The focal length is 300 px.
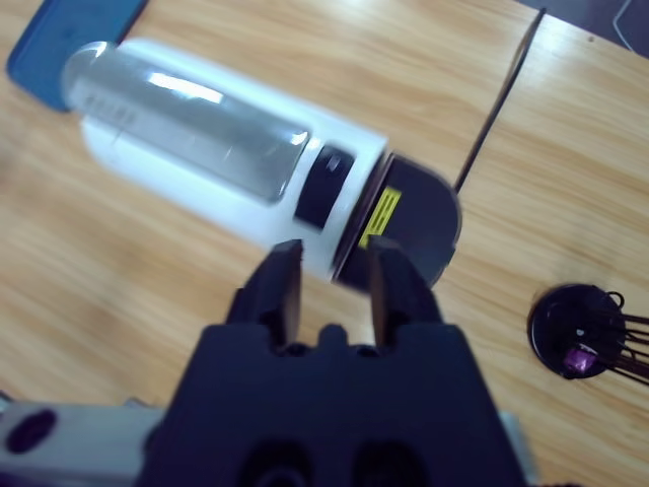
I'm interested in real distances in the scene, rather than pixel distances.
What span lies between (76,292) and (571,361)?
631 millimetres

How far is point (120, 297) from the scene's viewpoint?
1.361 feet

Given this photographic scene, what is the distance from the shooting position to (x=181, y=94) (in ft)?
0.600

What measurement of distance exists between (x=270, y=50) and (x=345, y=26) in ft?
0.346

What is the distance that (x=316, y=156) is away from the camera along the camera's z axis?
0.560 ft

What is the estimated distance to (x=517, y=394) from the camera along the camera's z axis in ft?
1.191

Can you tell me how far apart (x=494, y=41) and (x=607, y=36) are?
3.967 ft

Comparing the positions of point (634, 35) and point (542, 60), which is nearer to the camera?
point (542, 60)

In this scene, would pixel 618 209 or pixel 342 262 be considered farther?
pixel 618 209

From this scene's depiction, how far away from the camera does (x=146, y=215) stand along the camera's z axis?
41.6cm

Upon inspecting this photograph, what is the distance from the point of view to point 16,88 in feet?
1.463

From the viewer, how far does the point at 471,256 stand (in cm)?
37.4

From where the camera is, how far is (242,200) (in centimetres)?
18.1

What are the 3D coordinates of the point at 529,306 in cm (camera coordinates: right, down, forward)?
(24.0, 6.0, 36.5)

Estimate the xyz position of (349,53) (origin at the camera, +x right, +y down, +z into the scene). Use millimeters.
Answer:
(22, -271, 399)

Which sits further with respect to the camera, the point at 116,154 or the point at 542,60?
the point at 542,60

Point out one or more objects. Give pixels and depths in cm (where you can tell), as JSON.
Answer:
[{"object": "black button", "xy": [326, 186], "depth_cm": 17.0}, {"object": "water tank", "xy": [203, 122]}]

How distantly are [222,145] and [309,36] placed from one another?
326 mm
